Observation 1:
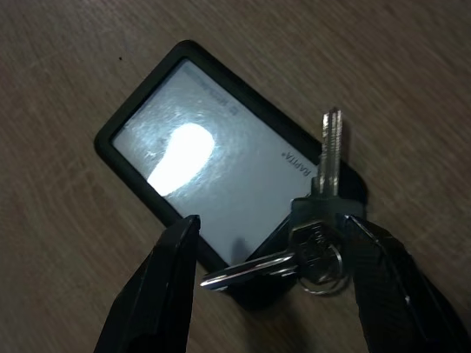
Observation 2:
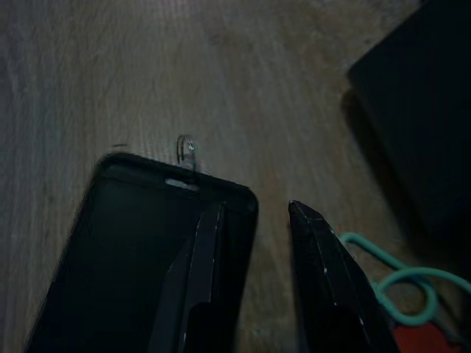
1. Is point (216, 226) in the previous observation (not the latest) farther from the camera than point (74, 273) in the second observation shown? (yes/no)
Yes.
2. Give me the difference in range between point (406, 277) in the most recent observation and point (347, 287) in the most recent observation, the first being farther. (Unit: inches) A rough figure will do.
2 inches.
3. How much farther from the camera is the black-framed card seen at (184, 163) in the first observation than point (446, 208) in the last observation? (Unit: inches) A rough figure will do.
2 inches.
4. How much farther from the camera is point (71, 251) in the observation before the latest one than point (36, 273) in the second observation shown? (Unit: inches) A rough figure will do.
2 inches.
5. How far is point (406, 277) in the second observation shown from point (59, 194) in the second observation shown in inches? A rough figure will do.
6 inches.
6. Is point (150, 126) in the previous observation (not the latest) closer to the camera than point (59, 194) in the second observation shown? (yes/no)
No.
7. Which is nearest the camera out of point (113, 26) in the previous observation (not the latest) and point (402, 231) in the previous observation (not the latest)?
Point (402, 231) in the previous observation (not the latest).
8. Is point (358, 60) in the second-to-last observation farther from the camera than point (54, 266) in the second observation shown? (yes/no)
Yes.
